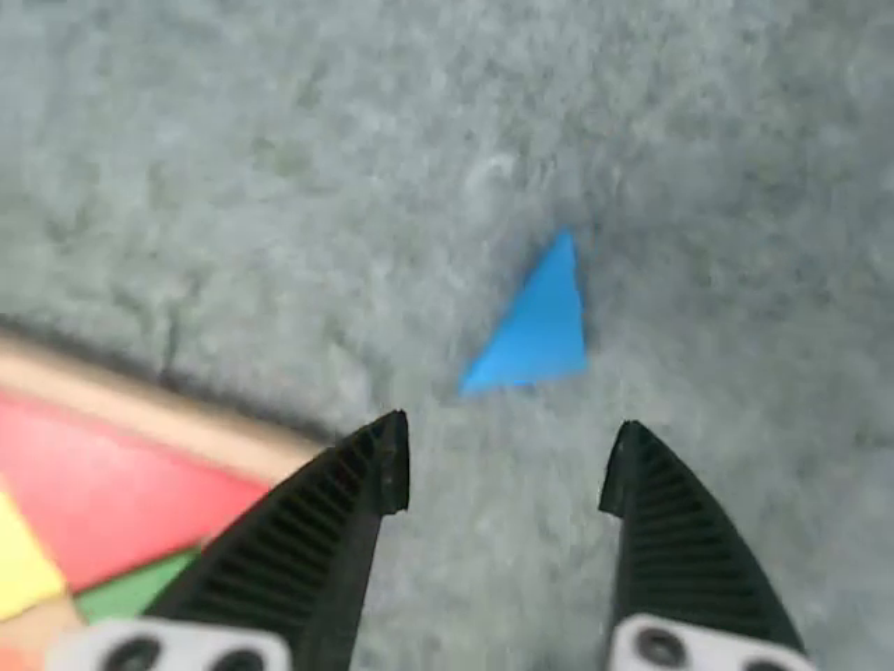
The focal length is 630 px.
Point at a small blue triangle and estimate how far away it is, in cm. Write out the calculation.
Position in the image: (535, 323)
Edges: (507, 307), (586, 358)
Apparent size = sqrt((586 - 507)^2 + (358 - 307)^2) = 94 px
Real size ≈ 2.4 cm
Depth = focal length * real size / apparent size = 630 * 2.4 / 94 = 16.1 cm
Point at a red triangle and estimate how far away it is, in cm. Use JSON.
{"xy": [125, 491], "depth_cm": 17.3}
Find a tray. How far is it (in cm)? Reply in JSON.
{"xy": [168, 407], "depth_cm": 16.4}
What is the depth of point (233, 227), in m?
0.160
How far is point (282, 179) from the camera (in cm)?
15.7
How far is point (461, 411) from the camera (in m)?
0.175
